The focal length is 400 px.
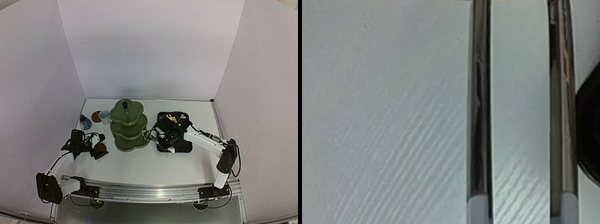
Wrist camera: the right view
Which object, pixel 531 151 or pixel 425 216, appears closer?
pixel 531 151

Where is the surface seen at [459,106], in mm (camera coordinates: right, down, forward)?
(5, -4, 248)

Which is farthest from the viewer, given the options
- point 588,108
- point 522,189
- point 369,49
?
point 369,49

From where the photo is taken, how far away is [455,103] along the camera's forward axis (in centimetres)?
24.9

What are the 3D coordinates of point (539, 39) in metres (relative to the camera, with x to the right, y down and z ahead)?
(0.051, -0.044, 0.232)

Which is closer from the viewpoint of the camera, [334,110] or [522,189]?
[522,189]

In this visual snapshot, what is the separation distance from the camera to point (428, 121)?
255 mm

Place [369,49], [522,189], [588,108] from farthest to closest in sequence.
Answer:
1. [369,49]
2. [522,189]
3. [588,108]

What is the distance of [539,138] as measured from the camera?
0.234 metres

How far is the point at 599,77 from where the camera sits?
20.2cm

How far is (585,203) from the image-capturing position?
0.227 m

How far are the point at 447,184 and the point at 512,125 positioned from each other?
56 millimetres

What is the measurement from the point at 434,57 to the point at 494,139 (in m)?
0.064

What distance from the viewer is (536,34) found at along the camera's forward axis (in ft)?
0.763

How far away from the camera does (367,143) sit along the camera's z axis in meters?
0.269

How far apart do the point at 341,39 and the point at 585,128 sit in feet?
0.566

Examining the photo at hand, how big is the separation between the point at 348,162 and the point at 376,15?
101 mm

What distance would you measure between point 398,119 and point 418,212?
0.063 metres

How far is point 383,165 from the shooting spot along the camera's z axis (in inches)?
10.46

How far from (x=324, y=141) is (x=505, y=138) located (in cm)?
13.0

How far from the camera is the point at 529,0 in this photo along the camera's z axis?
0.764ft

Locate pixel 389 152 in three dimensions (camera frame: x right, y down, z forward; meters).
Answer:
(-0.041, 0.026, 0.264)

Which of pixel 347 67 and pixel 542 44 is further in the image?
pixel 347 67
